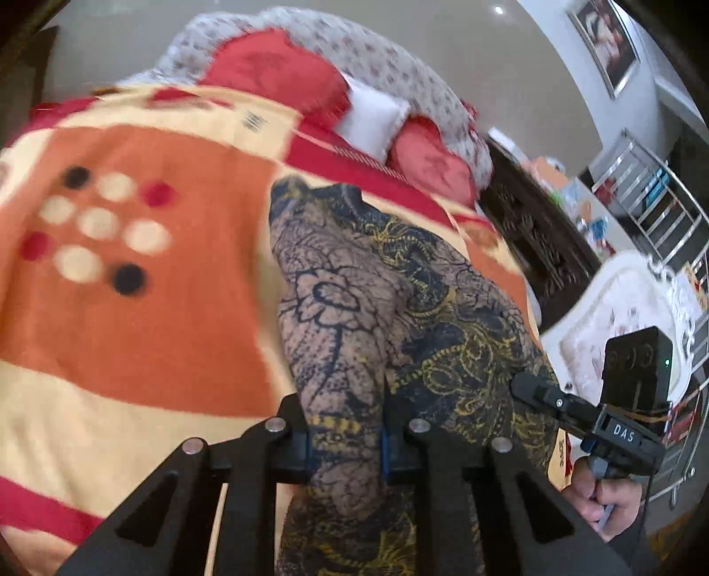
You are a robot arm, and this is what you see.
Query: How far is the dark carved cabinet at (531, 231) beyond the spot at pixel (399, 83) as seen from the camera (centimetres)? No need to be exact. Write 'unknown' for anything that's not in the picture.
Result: ~31 cm
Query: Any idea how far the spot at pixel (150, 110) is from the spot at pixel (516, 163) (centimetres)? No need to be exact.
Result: ~147 cm
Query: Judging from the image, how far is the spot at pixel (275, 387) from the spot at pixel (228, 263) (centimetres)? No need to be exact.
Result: ~10 cm
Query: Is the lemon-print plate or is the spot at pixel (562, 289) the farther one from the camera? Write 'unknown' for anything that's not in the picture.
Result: unknown
